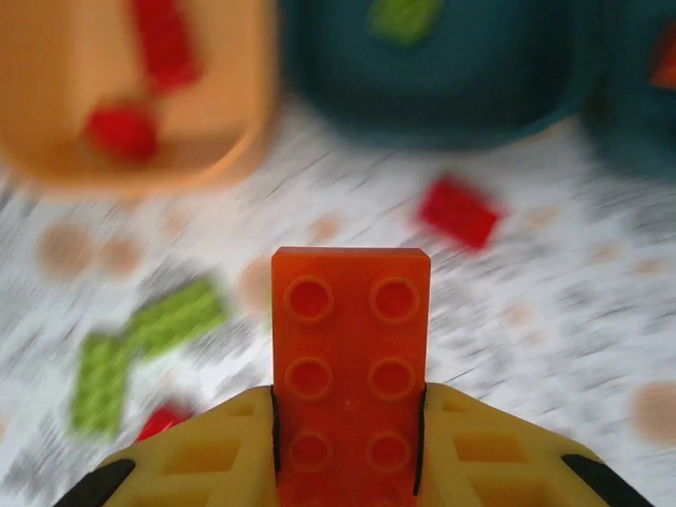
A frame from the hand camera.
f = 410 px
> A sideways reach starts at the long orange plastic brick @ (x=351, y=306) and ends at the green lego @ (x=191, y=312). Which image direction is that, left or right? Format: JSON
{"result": "left"}
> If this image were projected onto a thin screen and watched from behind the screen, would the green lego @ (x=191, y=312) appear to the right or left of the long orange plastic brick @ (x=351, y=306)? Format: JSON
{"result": "right"}
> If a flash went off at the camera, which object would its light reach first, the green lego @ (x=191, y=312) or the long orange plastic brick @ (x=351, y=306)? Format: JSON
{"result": "the long orange plastic brick"}
